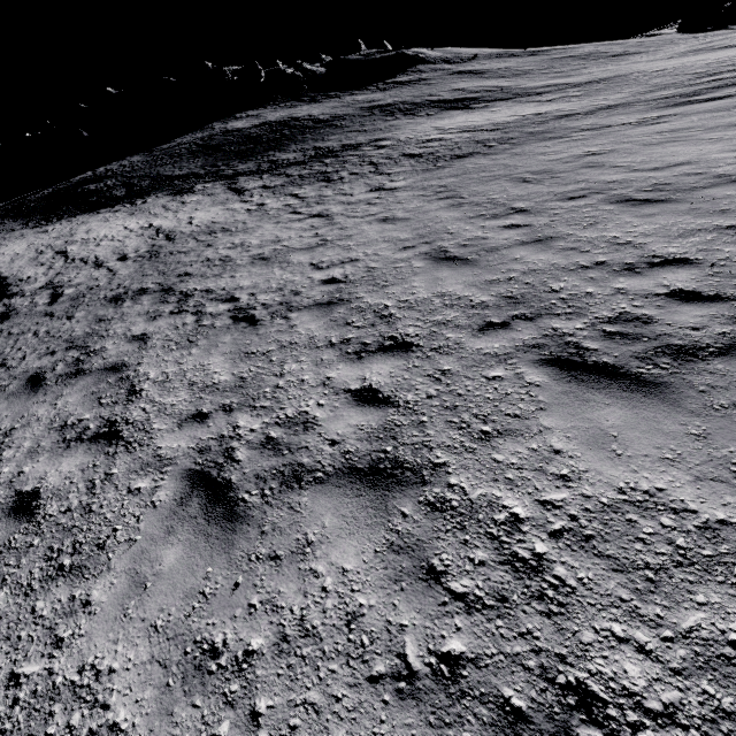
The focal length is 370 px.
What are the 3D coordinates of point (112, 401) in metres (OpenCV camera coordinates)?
(-3.95, 0.52, 5.68)

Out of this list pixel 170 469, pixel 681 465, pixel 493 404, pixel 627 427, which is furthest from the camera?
pixel 170 469

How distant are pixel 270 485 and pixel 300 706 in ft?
5.73

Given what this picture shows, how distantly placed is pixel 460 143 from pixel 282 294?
16.5 metres

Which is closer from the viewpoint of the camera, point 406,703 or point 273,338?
point 406,703

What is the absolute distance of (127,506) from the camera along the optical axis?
381cm

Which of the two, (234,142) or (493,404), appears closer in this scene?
(493,404)

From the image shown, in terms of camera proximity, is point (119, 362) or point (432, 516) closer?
point (432, 516)

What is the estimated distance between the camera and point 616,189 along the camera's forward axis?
837 cm

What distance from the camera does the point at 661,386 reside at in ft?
11.4

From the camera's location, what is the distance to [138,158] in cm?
3753

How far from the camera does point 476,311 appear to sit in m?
5.39

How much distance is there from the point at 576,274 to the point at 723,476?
12.2 ft

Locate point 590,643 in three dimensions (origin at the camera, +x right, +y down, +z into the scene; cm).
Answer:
(127, 157, 210)

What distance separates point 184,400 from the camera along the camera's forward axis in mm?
5223

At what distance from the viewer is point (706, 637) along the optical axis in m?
2.00

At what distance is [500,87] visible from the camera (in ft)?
122

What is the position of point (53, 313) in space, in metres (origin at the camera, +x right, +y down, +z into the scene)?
(-9.24, -1.60, 10.81)

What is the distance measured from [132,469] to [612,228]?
8.40 meters

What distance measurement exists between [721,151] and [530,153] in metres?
6.31

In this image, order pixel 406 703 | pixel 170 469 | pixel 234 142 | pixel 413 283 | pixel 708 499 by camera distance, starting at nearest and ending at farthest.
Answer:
pixel 406 703, pixel 708 499, pixel 170 469, pixel 413 283, pixel 234 142

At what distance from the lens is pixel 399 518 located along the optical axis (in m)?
3.00

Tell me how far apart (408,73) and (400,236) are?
61886 millimetres
